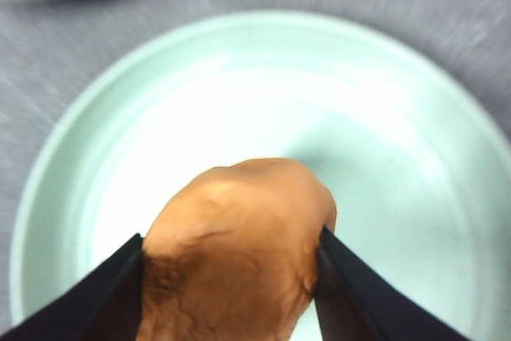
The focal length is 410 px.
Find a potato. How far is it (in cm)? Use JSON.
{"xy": [231, 246], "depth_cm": 9.5}
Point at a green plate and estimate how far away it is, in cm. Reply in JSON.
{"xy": [322, 91], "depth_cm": 17.9}
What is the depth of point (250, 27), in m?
0.17
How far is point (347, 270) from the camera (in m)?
0.10
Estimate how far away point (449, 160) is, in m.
0.16
